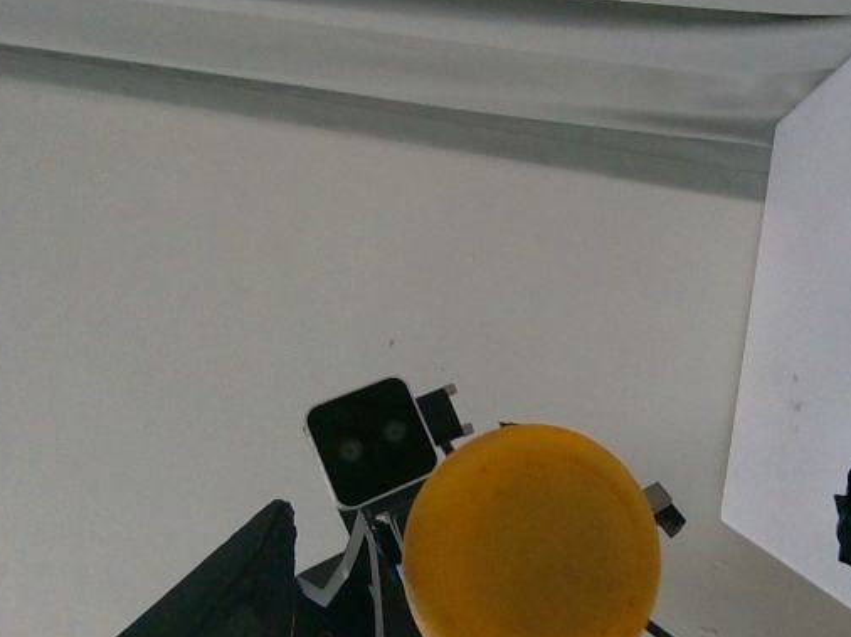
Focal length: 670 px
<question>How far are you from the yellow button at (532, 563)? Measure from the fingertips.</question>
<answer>1.0 cm</answer>
